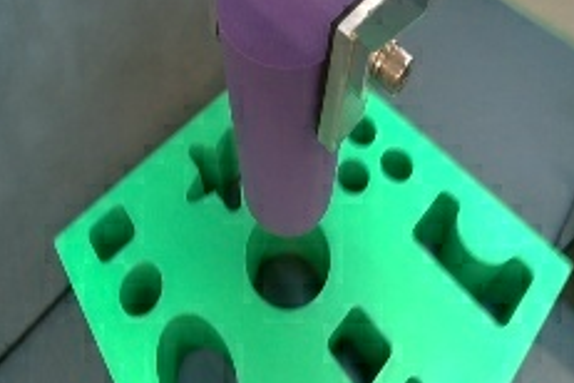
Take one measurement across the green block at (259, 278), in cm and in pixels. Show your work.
Physical size ≈ 29.2 cm
Endpoints: (70, 278), (565, 278)
Apparent size = 565 − 70 = 495 px
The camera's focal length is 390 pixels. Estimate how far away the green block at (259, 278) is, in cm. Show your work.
Distance = focal length × physical size / apparent size = 390 × 29.2 / 495 = 23.0 cm
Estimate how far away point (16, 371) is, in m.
0.264
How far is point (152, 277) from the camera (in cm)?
24.9
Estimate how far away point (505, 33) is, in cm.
38.9
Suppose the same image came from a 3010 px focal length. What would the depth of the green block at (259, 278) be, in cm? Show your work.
Distance = focal length × physical size / apparent size = 3010 × 29.2 / 495 = 177.6 cm
